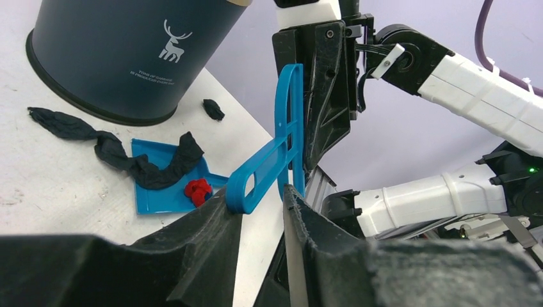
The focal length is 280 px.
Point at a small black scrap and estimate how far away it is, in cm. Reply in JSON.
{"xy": [213, 109], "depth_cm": 58.9}
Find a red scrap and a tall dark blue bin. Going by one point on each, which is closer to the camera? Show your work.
Red scrap: pixel (197, 190), depth ≈ 41.5 cm
Tall dark blue bin: pixel (128, 57), depth ≈ 34.6 cm
Comparison: 34.6 < 41.5
Closer: tall dark blue bin
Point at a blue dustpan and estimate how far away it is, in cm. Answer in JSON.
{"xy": [157, 198], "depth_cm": 38.8}
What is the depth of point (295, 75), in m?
0.193
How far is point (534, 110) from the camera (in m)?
0.308
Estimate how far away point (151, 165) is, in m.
0.391
